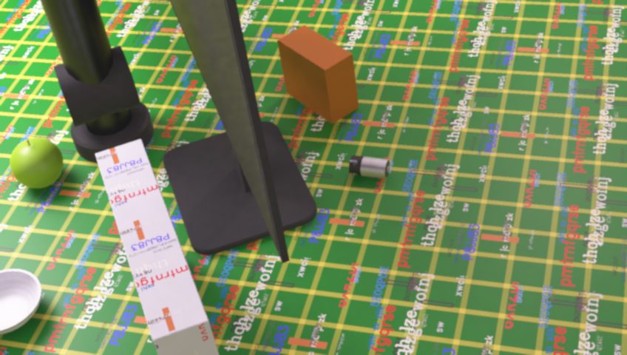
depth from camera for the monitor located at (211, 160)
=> 1.39 m
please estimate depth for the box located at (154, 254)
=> 1.00 m
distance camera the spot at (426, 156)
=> 1.36 m
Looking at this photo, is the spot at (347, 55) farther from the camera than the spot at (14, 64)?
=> no
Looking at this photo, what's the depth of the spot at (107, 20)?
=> 1.70 m
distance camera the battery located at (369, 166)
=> 1.32 m
